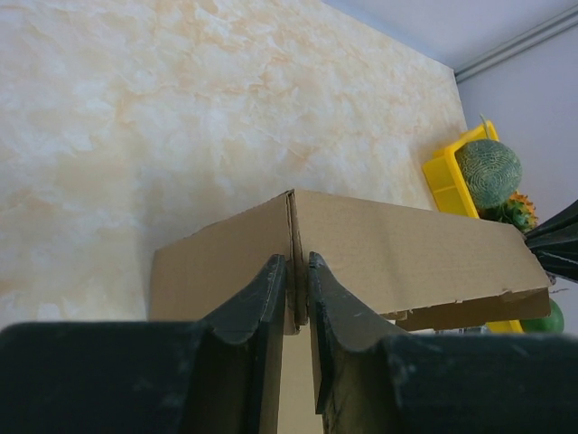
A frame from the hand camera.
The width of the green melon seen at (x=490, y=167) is 90 mm.
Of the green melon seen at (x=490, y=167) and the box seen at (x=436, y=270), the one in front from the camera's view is the box.
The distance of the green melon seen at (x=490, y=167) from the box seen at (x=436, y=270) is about 436 mm.
